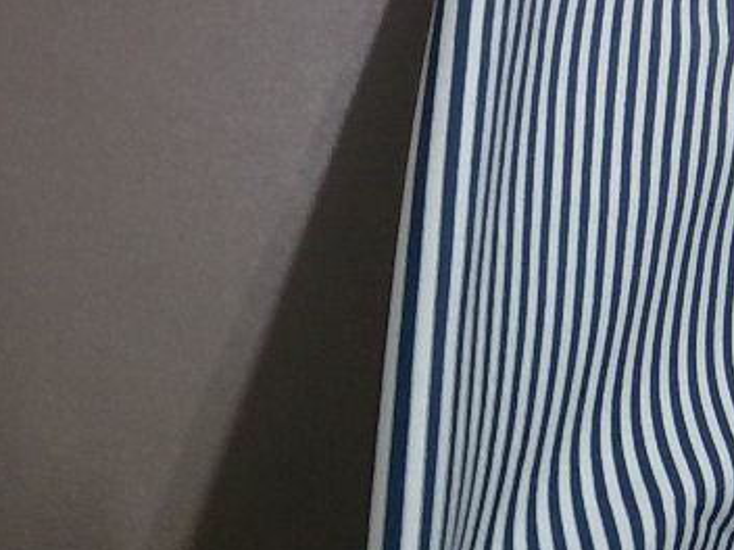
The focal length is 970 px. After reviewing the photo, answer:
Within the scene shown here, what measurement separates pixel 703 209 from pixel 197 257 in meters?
0.13

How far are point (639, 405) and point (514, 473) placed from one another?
0.131 ft

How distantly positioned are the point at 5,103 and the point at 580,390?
0.452 feet

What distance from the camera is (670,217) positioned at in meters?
0.24

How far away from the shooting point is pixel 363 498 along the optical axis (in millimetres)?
207

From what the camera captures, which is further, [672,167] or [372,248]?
[672,167]

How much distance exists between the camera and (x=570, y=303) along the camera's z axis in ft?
0.74

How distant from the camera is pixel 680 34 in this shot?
0.832 feet

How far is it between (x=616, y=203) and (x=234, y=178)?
0.300 ft

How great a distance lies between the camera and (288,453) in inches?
7.94

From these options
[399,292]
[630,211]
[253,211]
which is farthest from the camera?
[630,211]

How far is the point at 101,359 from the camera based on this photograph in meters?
0.19

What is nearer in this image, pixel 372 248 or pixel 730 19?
pixel 372 248

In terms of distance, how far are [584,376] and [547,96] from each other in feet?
0.22

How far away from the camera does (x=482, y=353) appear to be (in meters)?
0.21

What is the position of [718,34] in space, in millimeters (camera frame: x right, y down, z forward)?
(88, -60, 258)

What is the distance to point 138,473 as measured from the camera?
0.612 feet

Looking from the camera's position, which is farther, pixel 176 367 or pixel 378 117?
pixel 378 117

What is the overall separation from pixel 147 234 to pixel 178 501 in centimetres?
5.5

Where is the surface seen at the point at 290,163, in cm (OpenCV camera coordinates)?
(-1.7, -2.5, 21.9)

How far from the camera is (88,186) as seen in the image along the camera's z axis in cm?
19.7

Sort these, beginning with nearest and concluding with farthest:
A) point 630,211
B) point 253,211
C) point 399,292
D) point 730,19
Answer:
point 399,292, point 253,211, point 630,211, point 730,19

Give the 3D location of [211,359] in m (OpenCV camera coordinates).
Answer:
(-0.032, 0.017, 0.199)
